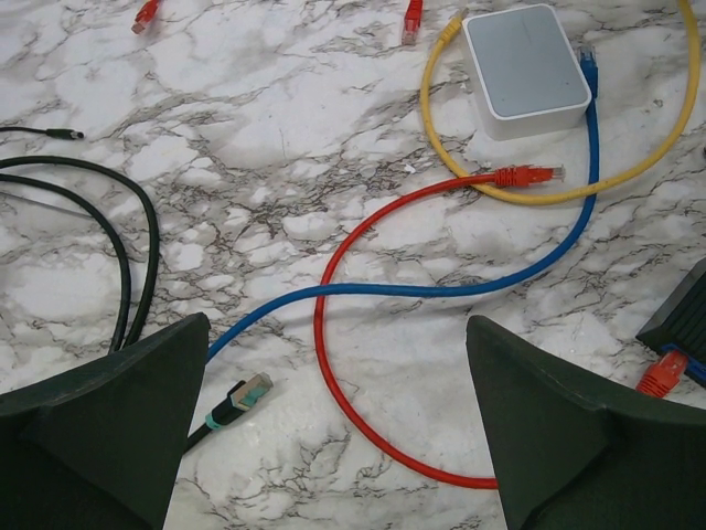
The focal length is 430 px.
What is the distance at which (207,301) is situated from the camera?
0.297m

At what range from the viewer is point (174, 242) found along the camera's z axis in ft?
1.045

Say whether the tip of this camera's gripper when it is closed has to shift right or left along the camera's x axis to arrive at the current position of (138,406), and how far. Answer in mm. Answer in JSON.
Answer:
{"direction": "left", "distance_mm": 45}

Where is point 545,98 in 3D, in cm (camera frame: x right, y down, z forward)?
(13.1, -11.9, 29.7)

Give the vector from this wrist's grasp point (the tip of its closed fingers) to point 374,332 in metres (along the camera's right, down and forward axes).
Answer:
(0.018, 0.021, 0.125)

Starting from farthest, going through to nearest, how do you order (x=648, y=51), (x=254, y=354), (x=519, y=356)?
(x=648, y=51), (x=254, y=354), (x=519, y=356)

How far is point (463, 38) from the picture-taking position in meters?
0.337

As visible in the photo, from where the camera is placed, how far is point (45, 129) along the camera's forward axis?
0.380m

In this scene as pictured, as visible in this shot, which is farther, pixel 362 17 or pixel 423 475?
pixel 362 17

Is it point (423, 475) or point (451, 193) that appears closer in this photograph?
point (423, 475)

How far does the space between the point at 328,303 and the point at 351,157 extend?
0.377 ft

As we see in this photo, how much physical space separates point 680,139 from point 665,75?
2.27 inches

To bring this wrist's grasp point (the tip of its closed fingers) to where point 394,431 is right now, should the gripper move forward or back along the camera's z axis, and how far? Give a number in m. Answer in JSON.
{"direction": "forward", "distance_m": 0.102}

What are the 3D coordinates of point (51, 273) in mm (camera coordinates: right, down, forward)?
(-230, 2, 323)

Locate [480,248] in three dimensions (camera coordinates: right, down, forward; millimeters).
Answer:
(82, -14, 286)

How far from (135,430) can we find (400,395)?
18.1 centimetres

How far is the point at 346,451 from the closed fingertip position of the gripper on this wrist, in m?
0.133

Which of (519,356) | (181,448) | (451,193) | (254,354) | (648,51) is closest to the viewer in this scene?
(519,356)

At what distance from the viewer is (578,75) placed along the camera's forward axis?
30.0cm

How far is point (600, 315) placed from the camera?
26.0 cm

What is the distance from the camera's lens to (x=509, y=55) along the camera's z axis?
12.37 inches

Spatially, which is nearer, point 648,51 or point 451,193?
point 451,193

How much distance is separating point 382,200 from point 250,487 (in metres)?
0.202

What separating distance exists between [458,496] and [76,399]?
0.701ft

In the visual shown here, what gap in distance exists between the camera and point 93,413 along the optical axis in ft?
0.274

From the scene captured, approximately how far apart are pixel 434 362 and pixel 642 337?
0.120 meters

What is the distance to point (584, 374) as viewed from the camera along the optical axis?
0.092m
